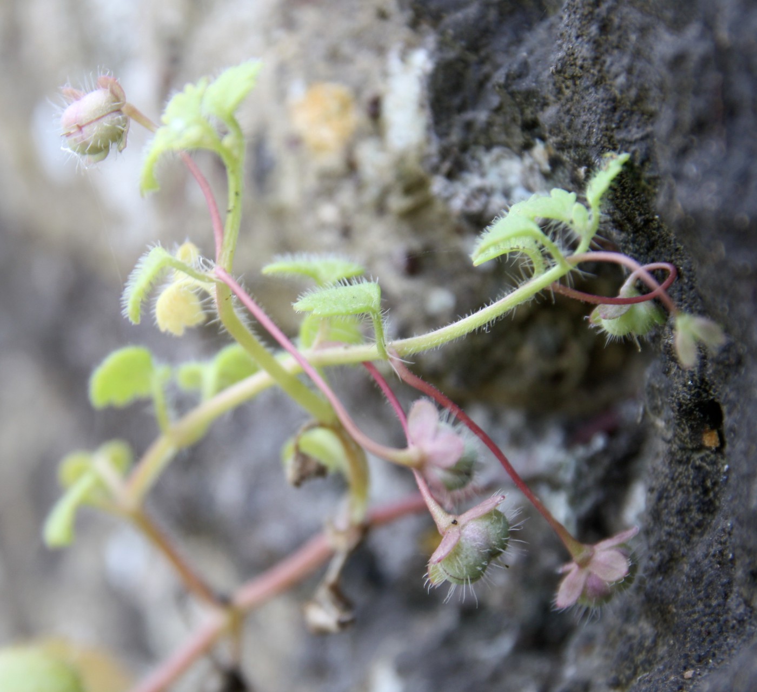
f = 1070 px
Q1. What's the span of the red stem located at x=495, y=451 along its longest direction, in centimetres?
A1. 1.5 centimetres.

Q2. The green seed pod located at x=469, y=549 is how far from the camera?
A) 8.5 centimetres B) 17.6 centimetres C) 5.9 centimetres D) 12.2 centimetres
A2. C) 5.9 centimetres

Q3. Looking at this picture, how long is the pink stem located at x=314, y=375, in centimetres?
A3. 1.6 centimetres.

